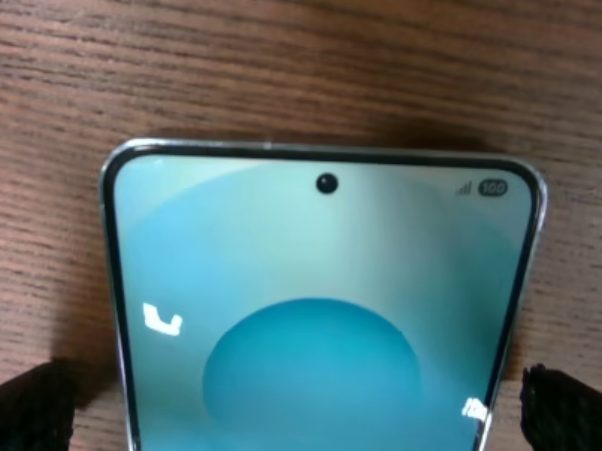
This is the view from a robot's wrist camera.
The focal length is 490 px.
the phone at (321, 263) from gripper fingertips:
28 millimetres
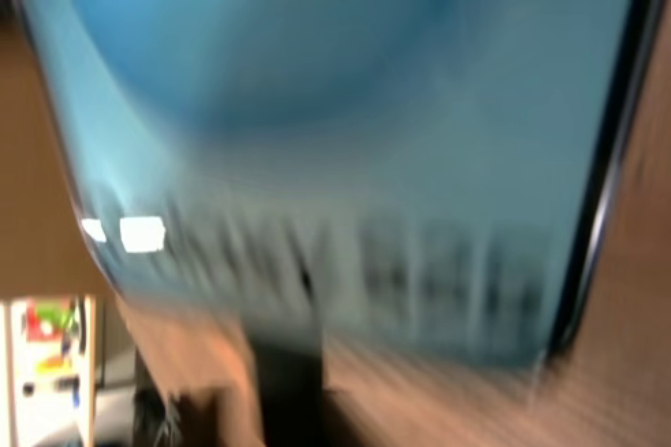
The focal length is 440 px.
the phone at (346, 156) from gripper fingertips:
64 millimetres
